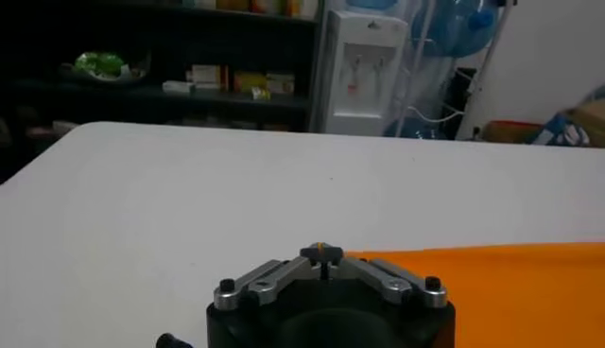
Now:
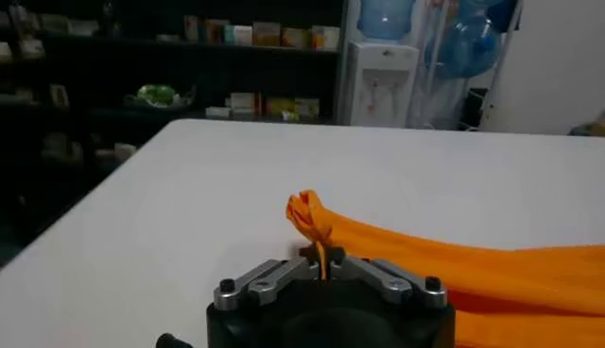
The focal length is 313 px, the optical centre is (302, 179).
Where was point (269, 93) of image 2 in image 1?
[238, 66]
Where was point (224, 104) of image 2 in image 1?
[184, 78]
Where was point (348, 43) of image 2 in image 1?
[328, 11]
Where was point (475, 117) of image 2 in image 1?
[460, 100]
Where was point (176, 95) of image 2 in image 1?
[124, 67]
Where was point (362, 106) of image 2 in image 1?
[343, 86]
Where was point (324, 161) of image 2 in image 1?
[297, 203]
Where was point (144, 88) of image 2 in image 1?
[84, 56]
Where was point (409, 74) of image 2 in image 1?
[396, 51]
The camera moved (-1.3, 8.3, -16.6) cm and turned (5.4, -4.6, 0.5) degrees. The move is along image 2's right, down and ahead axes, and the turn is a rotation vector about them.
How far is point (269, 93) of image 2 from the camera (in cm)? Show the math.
Match in image 1: (238, 66)
Lens distortion: small
Corrected for the turn = (238, 66) rotated by (-5.4, 4.6, -0.5) degrees = (264, 100)
Shift in y = 100 − 93 = 7 px, too small to triangulate
Estimated depth ≈ 188.4 cm
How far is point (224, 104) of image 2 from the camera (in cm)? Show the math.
Match in image 1: (184, 78)
Lens distortion: small
Corrected for the turn = (184, 78) rotated by (-5.4, 4.6, -0.5) degrees = (214, 113)
Shift in x = 214 − 224 = -10 px
Pixels from centre = 214 − 302 = -88 px
Depth = (focal length × move right − pixels from centre × move ahead) ÷ shift = (313 × (-1.3) − (-88) × (-16.6)) ÷ (-10) = (-406.9 − 1460.8) ÷ (-10) = -1867.7 ÷ (-10) = 186.8 cm
